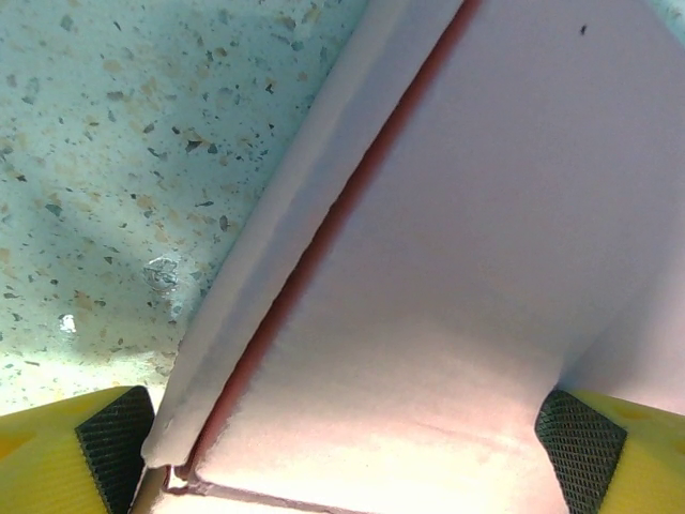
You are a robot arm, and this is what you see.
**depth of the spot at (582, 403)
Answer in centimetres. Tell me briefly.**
Looking through the camera, the spot at (582, 403) is about 8.0 cm away.

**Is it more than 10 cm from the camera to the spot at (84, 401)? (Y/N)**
N

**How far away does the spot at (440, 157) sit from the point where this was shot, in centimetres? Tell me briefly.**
Measured from the camera, the spot at (440, 157) is 8.6 cm away.

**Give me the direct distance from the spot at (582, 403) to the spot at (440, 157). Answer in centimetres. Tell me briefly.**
distance from the spot at (582, 403) to the spot at (440, 157) is roughly 5.6 cm

